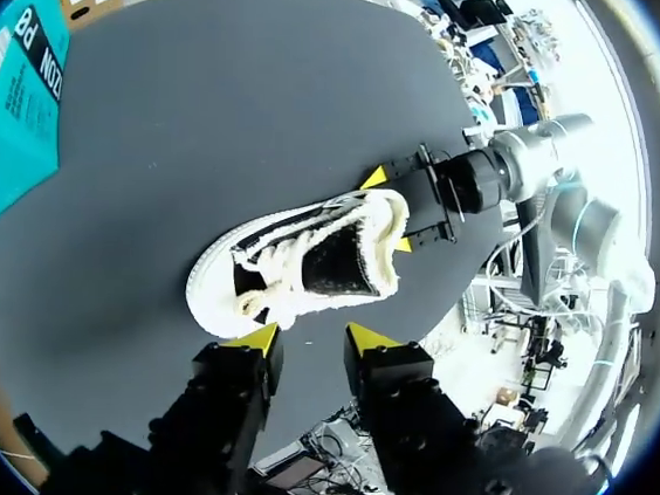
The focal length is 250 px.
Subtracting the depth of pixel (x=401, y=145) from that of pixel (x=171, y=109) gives -16.7 cm.
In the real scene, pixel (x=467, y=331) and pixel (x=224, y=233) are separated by 222.4 cm, point to point.
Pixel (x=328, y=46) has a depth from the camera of 29.5 cm.
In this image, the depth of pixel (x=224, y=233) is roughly 23.5 cm.
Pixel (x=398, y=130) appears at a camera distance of 36.1 cm.
